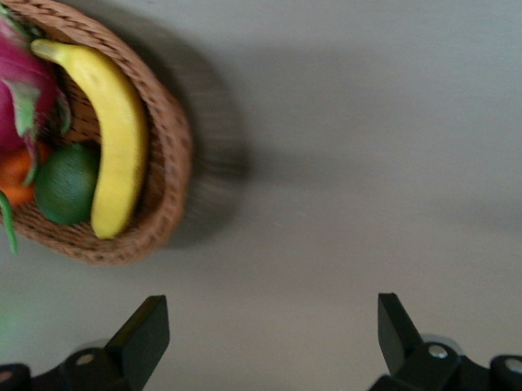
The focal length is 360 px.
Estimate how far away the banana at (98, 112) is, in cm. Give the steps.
Physical size ≈ 16.1 cm
Edges: (76, 45), (133, 213)
Apparent size = √((133 − 76)² + (213 − 45)²) = 177 px
Depth = focal length × physical size ÷ apparent size = 360 × 16.1 ÷ 177 = 32.7 cm
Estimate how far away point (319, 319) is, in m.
0.40
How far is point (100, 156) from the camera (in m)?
0.38
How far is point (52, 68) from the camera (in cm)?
33.7
